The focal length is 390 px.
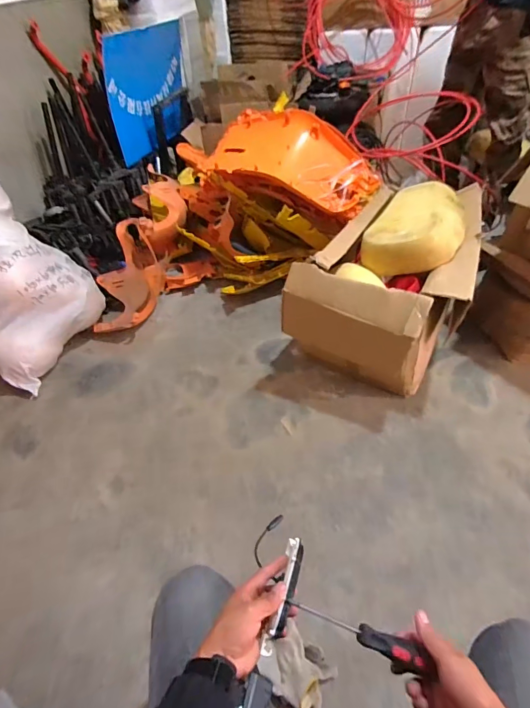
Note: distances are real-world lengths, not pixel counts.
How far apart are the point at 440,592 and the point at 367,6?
284.0 centimetres

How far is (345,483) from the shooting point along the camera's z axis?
109.1 cm

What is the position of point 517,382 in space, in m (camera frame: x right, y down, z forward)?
(0.851, 0.094, 1.297)

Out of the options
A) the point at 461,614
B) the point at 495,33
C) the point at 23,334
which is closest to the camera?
the point at 461,614

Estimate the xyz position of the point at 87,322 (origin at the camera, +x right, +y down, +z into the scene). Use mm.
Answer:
(-671, -120, 1463)

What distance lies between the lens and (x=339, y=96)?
195.0 cm

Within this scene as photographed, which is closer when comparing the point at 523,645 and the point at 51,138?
the point at 523,645

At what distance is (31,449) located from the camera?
1.209 m

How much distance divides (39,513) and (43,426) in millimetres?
285

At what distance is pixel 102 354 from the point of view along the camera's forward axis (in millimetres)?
1486

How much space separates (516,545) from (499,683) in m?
0.527

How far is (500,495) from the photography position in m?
1.011

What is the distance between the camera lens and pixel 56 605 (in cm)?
89.8

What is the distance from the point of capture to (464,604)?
865mm

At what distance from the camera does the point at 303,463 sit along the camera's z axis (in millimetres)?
1136

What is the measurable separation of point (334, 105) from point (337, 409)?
1527mm

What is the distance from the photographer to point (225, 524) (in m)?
1.038

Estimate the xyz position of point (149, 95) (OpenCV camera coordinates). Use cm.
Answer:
(-54.5, -122.5, 181.4)

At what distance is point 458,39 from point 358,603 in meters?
2.100

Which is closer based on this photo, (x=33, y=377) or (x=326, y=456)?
(x=326, y=456)

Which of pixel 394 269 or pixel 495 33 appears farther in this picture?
pixel 495 33

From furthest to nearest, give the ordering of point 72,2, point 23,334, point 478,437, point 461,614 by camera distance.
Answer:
1. point 72,2
2. point 23,334
3. point 478,437
4. point 461,614

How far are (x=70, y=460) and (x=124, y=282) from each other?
0.780 m
